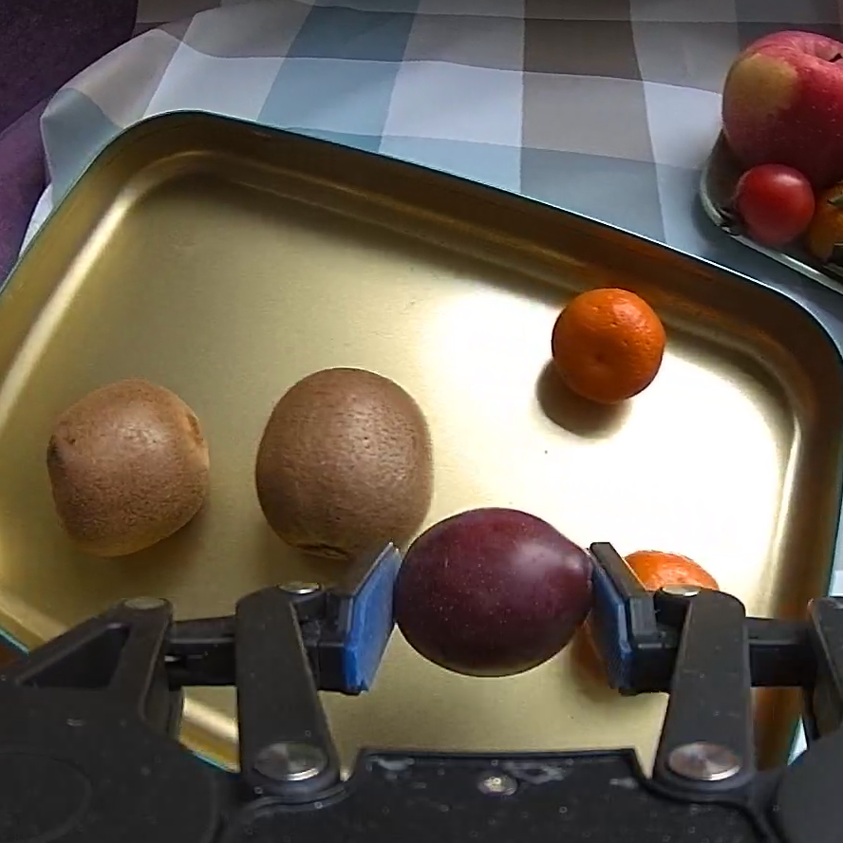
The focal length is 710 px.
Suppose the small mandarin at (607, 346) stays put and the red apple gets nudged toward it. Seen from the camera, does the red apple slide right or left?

Left.

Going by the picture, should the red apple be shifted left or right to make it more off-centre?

Right.

